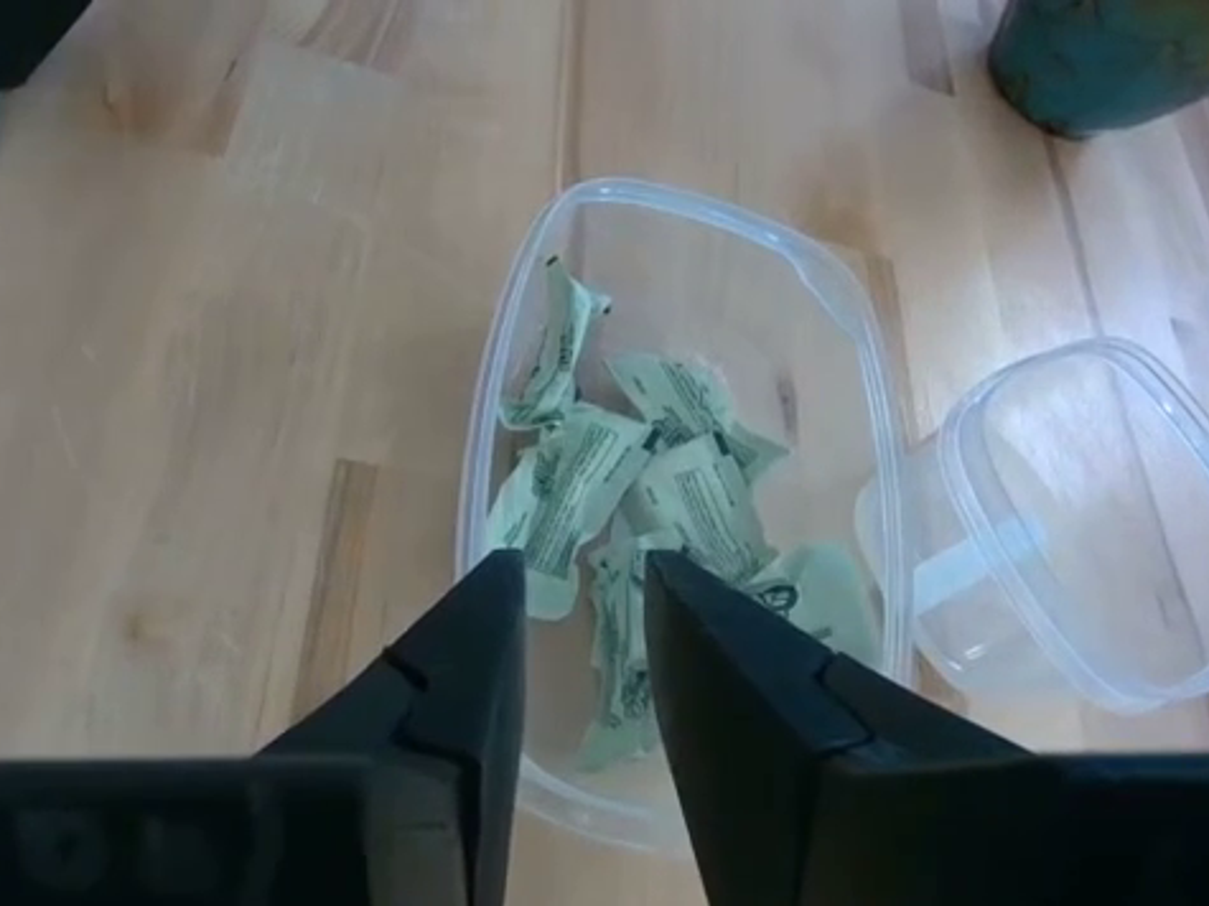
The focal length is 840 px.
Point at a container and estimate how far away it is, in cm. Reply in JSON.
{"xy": [1103, 558], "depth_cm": 26.4}
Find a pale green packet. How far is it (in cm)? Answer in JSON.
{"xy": [576, 304], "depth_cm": 20.6}
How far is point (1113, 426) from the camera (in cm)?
29.1
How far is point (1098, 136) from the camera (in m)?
0.36
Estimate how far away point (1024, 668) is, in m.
0.20
